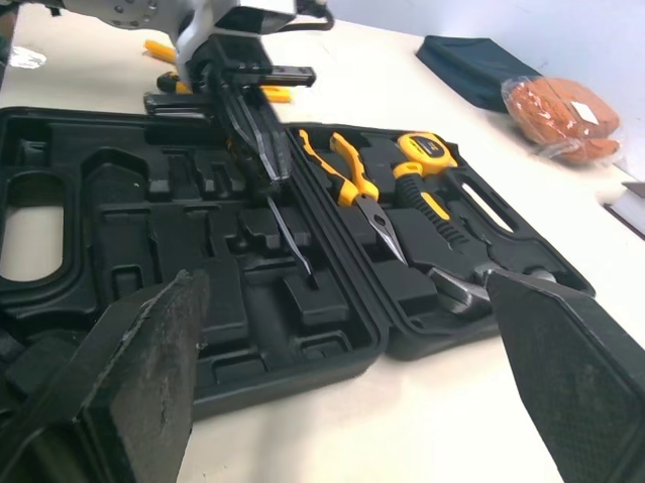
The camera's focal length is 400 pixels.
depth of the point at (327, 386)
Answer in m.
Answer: 0.207 m
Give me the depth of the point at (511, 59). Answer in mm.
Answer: 728 mm
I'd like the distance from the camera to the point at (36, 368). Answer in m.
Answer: 0.158 m
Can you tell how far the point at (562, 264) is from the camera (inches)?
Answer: 12.3 in
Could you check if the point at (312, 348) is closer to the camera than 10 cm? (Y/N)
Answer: N
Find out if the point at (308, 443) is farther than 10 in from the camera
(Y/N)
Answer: N
